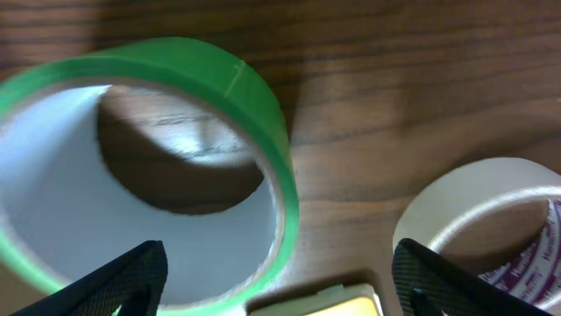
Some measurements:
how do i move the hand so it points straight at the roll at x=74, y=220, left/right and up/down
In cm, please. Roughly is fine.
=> left 7 cm / up 1 cm
